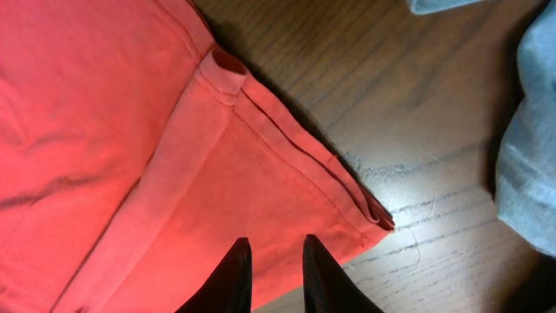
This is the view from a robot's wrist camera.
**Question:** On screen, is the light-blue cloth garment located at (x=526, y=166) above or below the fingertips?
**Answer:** above

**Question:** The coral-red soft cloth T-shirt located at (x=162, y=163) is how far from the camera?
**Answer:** 20.2 centimeters

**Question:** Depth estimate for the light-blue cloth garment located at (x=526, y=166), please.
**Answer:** 12.9 centimeters

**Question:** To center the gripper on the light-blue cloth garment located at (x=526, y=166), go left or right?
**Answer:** right

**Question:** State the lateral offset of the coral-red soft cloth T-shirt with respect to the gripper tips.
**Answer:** left by 8.1 centimeters

